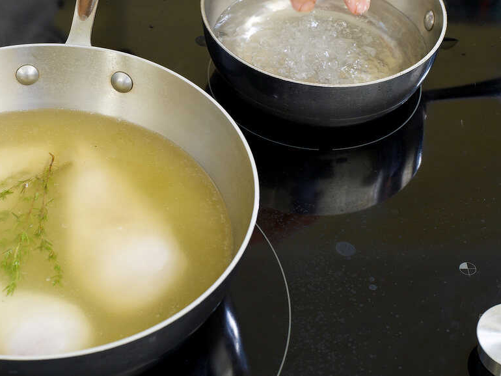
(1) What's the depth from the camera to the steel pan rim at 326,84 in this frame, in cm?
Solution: About 74.8 centimeters.
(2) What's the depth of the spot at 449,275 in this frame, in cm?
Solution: About 72.3 centimeters.
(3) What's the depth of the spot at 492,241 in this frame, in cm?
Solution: About 74.3 centimeters.
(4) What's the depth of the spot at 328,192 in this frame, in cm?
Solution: About 77.1 centimeters.
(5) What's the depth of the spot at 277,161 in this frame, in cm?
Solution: About 79.0 centimeters.
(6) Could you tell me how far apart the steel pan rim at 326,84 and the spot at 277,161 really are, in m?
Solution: About 0.073 meters.
